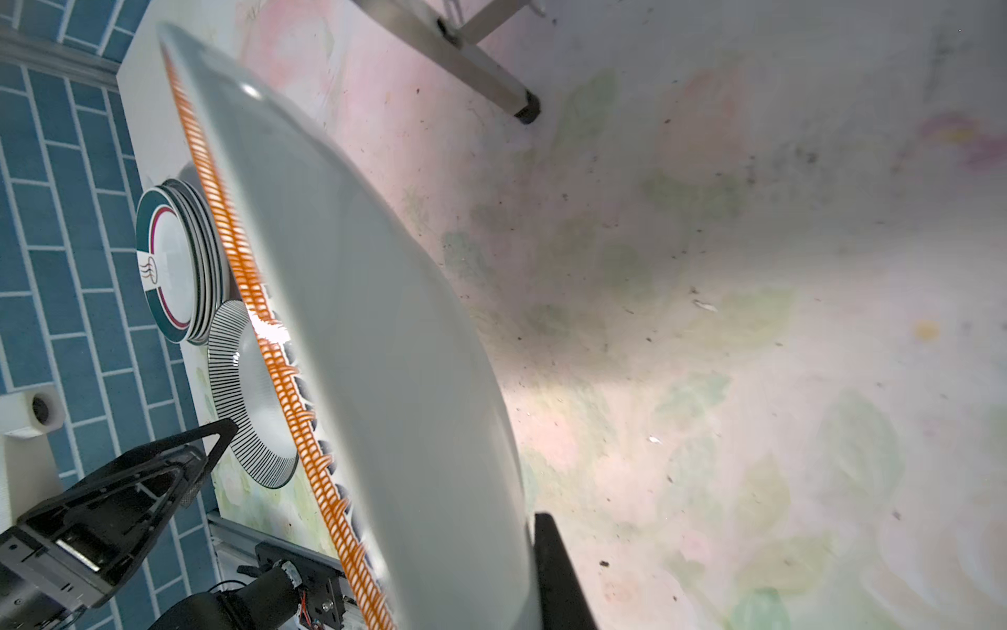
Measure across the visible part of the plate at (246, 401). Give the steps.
True span ≈ 20.5 cm
Edges: (215, 315), (276, 488)
Span in pixels = √((276 - 215)² + (488 - 315)²) = 183 px
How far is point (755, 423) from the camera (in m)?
0.18
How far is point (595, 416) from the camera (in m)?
0.23
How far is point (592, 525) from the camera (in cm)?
24.1
